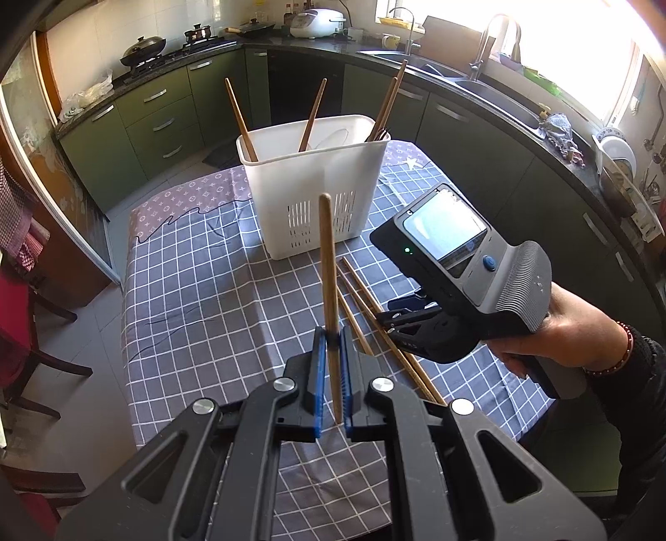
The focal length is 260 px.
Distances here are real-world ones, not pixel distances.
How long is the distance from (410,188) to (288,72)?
116.1 centimetres

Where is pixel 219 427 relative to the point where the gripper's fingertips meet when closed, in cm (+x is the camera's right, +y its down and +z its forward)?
(-3.4, 1.3, -6.8)

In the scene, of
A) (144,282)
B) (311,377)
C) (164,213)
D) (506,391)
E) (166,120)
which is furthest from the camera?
(166,120)

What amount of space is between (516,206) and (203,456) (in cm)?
94.3

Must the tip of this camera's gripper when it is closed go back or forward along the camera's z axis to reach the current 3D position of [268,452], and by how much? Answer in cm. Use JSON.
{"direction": "back", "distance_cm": 7.8}

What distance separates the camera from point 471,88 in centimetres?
75.4

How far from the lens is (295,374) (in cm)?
8.9

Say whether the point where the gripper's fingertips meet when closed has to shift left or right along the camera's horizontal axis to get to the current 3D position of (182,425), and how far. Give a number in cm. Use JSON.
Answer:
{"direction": "left", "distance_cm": 4.3}

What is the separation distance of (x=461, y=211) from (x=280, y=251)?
0.703ft

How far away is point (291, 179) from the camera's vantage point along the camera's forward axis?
0.727ft

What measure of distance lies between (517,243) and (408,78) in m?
0.703

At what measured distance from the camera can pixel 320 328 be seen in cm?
11.8

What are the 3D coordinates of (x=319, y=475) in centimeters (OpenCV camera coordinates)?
(-1.1, 20.7, 20.1)

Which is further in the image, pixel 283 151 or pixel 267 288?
pixel 267 288

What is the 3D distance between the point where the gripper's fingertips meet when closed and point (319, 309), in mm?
169

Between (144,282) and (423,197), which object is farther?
(144,282)

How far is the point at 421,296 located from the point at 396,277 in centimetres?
8.1

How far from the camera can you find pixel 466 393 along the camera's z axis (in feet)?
0.819

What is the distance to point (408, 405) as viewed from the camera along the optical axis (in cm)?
6.9

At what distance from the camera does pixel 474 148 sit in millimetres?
677

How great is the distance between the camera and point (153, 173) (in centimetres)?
133.2

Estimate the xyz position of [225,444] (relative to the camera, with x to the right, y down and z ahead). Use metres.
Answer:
(-0.034, 0.055, 0.063)

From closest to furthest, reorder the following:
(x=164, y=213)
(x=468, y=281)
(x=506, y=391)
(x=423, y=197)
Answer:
(x=468, y=281), (x=423, y=197), (x=506, y=391), (x=164, y=213)

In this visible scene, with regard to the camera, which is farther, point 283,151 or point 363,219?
point 363,219

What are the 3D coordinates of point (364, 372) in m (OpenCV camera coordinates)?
(0.013, 0.037, 0.089)

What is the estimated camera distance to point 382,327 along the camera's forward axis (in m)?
0.285

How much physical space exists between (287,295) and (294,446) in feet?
0.578
